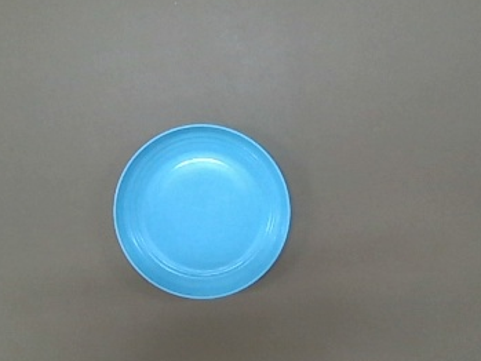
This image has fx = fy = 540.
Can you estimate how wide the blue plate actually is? approx. 7.8 inches
